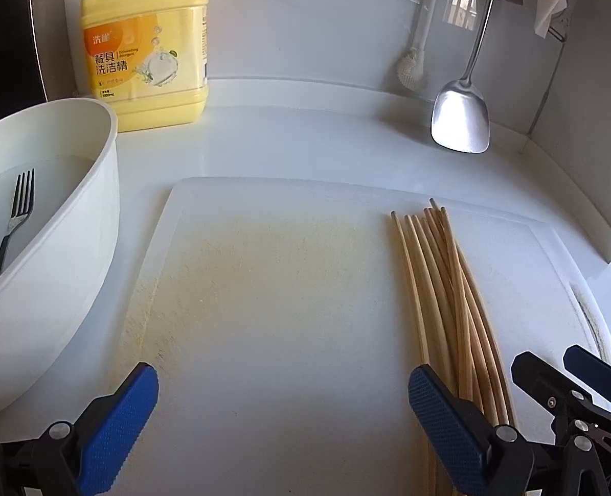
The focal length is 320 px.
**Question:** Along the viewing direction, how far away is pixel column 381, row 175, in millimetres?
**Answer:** 289

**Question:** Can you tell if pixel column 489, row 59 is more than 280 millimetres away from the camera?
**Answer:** yes

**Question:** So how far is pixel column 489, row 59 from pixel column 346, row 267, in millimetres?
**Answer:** 435

